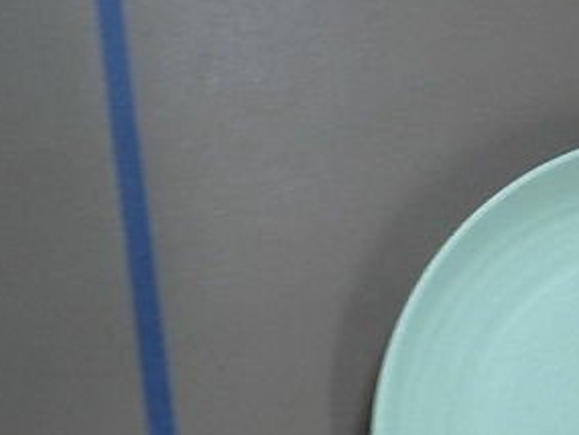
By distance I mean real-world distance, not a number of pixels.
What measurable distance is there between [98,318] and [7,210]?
2.26 inches

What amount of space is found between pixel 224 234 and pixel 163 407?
71mm

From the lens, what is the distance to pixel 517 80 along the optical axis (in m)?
0.393

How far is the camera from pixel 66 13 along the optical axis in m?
0.391

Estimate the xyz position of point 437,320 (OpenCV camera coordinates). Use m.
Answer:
(0.056, 0.039, 0.360)

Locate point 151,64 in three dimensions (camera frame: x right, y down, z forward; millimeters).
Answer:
(-56, -62, 386)

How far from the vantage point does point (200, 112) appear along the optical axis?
0.381 m

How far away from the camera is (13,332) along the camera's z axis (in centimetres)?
35.1

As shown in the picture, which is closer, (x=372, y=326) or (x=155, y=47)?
(x=372, y=326)

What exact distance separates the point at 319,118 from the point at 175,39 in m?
0.068

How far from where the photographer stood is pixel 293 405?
13.82 inches

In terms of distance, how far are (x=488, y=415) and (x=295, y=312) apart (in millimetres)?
81

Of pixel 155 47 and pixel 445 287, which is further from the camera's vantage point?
pixel 155 47

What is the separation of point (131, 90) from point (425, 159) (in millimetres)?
121

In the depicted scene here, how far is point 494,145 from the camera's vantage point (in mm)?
385

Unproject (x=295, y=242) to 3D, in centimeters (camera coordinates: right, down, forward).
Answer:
(0.2, 1.0, 36.9)

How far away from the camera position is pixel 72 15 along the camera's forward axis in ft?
1.281

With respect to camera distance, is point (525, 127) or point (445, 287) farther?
point (525, 127)

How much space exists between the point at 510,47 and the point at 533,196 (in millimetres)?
68

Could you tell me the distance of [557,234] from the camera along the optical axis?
36.6cm

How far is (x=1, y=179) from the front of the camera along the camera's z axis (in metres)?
0.368
